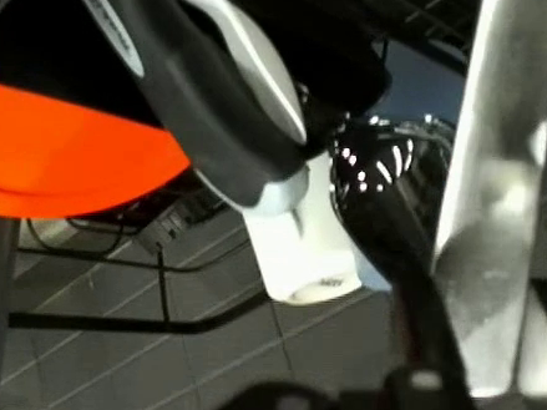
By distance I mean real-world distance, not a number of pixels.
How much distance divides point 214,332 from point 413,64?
0.948 ft

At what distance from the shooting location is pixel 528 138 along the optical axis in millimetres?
155

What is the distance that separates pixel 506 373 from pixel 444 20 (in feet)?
1.252

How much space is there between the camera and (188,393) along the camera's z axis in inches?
28.35

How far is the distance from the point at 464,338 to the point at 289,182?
0.110 meters

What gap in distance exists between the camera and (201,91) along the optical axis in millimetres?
270

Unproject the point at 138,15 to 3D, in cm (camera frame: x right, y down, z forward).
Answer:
(-3.9, -5.5, 27.3)

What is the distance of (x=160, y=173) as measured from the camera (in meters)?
0.467

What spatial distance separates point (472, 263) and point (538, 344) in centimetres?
1.9

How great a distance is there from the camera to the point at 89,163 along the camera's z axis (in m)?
0.461

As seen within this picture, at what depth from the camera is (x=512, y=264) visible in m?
0.160

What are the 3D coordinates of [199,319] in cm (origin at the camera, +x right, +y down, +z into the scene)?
(-5.5, 8.7, 69.1)

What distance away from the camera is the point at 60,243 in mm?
605

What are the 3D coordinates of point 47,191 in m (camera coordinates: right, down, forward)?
(-0.113, -0.007, 0.468)

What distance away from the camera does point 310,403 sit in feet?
0.382

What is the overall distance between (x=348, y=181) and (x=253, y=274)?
14.17 inches

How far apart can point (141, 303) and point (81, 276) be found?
8.3cm

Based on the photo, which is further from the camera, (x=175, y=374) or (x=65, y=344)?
(x=65, y=344)

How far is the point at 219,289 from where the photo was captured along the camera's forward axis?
0.682 m
